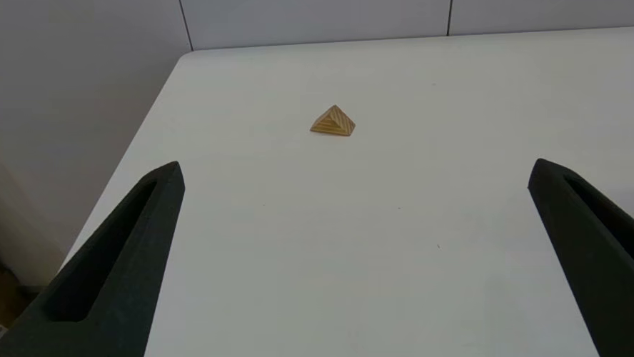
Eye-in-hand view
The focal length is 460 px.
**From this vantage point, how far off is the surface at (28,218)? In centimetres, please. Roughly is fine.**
The surface at (28,218) sits about 106 centimetres away.

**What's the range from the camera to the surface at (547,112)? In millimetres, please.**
That's 525 millimetres.

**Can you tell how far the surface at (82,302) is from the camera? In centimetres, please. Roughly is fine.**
Roughly 8 centimetres from the viewpoint.

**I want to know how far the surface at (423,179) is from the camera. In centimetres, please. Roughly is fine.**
45 centimetres or so.

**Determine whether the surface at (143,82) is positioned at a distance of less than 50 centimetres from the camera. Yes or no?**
No

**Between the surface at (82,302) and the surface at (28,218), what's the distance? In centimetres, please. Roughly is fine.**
Straight line: 116 centimetres.

